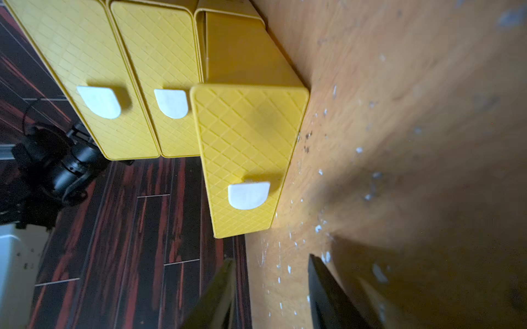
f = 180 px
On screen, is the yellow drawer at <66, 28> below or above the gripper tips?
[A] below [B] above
B
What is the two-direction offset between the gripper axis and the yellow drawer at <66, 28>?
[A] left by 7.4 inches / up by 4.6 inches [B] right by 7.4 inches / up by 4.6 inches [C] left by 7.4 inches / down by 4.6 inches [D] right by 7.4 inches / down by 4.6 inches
A
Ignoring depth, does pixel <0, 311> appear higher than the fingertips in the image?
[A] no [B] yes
A
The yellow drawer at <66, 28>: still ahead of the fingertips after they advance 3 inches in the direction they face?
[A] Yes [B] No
A
